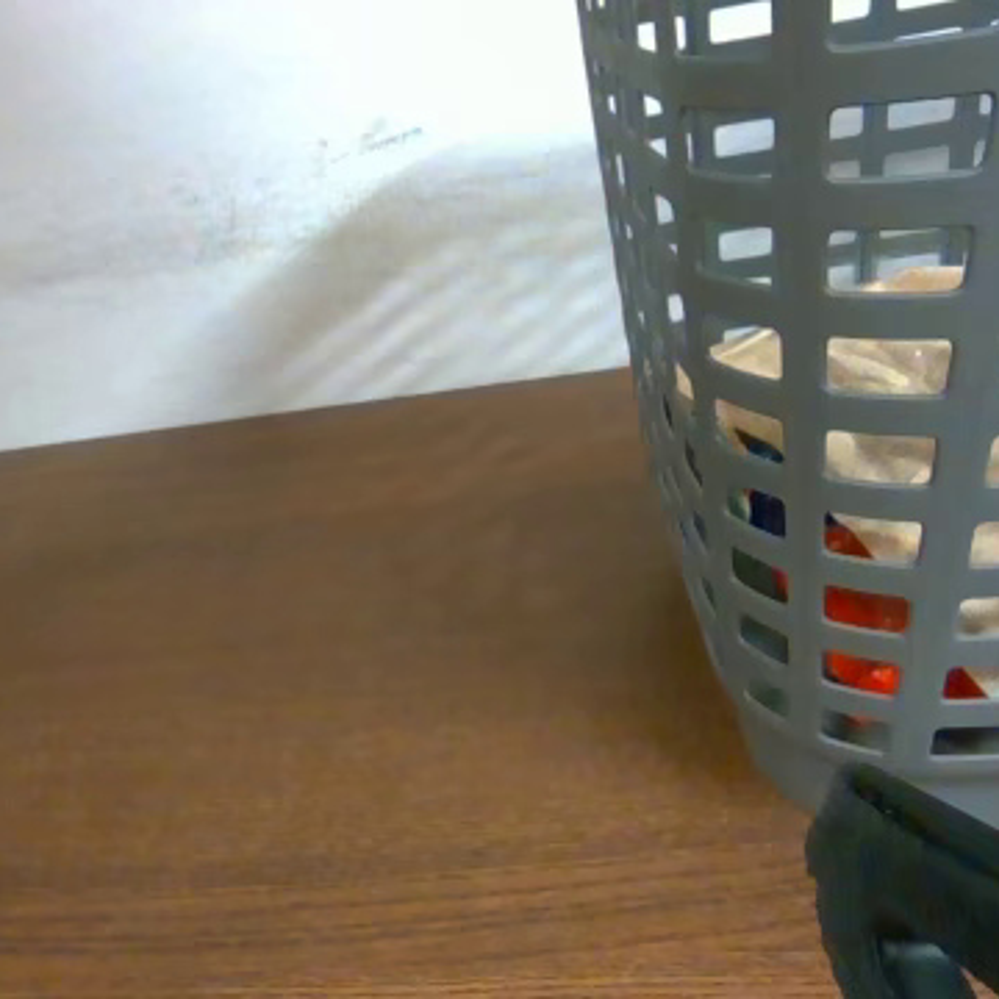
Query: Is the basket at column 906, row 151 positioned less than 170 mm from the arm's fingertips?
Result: Nope.
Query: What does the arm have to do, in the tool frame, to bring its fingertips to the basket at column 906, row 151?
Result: Right by 222 mm, up by 39 mm, forward by 331 mm.
